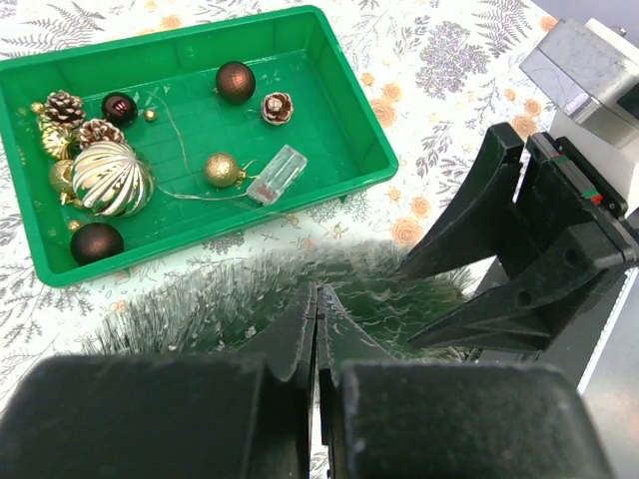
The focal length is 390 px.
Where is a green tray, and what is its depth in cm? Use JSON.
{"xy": [292, 50], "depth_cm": 52.1}
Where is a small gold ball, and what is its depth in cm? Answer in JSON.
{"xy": [150, 114], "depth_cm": 45.3}
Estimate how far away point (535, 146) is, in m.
0.198
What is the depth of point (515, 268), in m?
0.242
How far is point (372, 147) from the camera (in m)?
0.454
